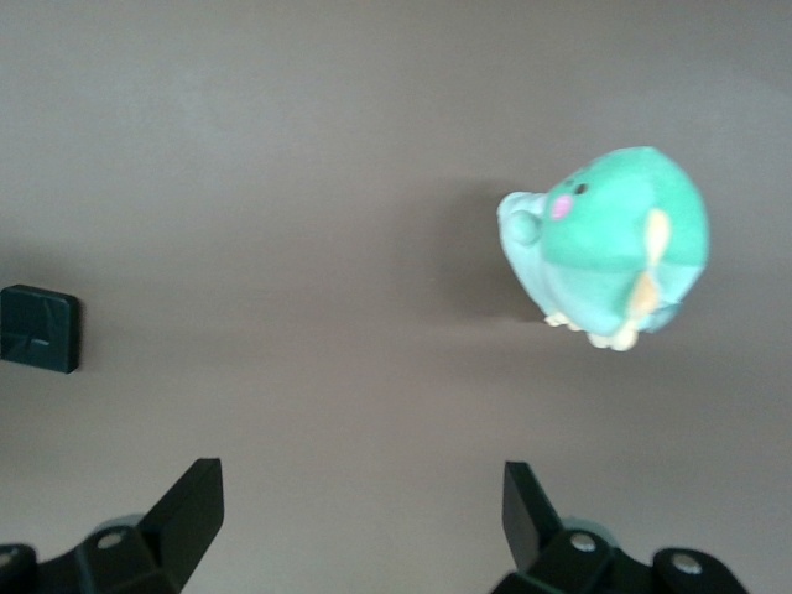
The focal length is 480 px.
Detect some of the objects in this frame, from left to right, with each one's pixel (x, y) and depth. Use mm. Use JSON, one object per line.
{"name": "black plastic box", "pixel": [40, 328], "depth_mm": 493}
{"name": "teal plush toy", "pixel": [611, 253], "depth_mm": 292}

